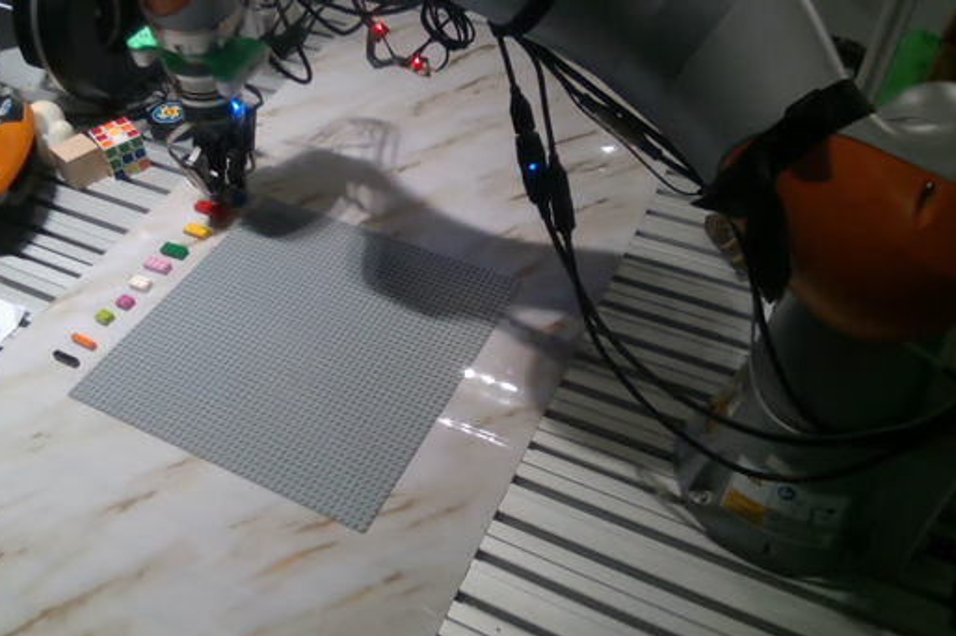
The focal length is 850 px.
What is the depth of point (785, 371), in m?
0.677
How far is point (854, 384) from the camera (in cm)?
65.3
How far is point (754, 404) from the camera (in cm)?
69.8
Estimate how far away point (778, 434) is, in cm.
68.5
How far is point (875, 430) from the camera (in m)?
0.649
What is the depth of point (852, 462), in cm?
66.4
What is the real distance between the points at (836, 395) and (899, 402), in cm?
4.5
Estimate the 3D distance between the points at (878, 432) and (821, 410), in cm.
4.4
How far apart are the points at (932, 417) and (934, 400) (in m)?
0.014
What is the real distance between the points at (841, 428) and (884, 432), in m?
0.031
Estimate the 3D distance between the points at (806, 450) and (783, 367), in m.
0.068
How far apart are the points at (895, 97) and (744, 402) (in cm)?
26.0
